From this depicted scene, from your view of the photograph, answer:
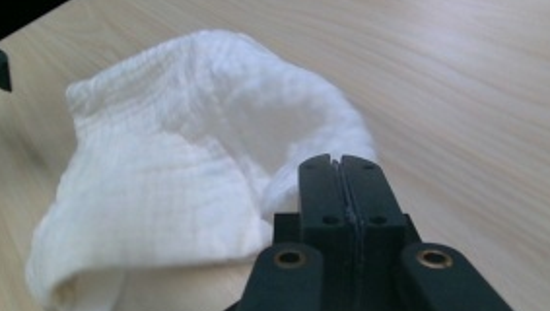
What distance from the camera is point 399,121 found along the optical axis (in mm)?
240

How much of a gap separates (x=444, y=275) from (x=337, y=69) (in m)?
0.23

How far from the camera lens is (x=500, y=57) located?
250 mm

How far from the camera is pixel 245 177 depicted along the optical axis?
0.23 m

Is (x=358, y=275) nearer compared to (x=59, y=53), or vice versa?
(x=358, y=275)

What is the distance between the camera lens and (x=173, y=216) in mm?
220

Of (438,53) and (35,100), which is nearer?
(438,53)

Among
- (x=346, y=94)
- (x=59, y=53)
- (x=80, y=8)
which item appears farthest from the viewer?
(x=80, y=8)

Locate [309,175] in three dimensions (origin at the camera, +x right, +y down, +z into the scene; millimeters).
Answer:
(9, 5, 103)

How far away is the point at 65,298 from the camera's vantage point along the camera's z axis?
223mm

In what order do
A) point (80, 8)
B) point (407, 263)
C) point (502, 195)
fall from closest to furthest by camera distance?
1. point (407, 263)
2. point (502, 195)
3. point (80, 8)

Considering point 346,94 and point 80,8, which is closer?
point 346,94

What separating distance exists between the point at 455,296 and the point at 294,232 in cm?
3.6

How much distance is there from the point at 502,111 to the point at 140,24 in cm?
33.3

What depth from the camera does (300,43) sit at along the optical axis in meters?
0.32

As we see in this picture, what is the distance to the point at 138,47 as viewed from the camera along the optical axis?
0.39 m

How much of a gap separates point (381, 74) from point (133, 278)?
0.19m

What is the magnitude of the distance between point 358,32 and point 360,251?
257 millimetres

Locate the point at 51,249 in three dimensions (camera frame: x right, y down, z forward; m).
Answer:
(-0.118, 0.050, 0.230)

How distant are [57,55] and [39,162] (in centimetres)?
15.6

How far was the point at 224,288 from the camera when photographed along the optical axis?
20.0 centimetres

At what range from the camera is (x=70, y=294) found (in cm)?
22.4

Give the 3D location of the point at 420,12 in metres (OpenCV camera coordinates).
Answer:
(0.106, -0.104, 0.303)
